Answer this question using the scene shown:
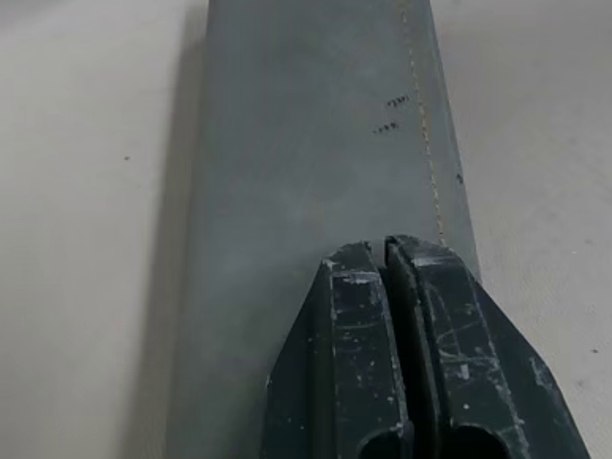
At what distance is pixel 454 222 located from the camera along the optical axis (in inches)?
4.31

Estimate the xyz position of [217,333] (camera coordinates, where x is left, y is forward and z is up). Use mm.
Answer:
(14, 103, -17)

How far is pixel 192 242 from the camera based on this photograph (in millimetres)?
113

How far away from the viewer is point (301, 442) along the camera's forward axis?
6.2cm

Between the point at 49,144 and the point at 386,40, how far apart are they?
0.087 metres

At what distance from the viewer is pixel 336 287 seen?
0.253 ft

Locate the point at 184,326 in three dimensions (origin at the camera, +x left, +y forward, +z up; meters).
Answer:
(0.020, 0.106, -0.016)

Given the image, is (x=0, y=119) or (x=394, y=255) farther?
(x=0, y=119)

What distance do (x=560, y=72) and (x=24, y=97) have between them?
14.5 cm

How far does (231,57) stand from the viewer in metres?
0.133

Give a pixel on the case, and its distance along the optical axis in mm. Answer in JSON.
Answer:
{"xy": [320, 111], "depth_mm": 122}

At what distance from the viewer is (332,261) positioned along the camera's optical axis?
8.5 centimetres

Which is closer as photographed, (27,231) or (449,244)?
(449,244)

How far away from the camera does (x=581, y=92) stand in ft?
0.540

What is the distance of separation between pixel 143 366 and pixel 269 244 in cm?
4.0

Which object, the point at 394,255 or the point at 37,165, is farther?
the point at 37,165

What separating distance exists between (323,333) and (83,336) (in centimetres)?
7.8

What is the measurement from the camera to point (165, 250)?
0.462ft
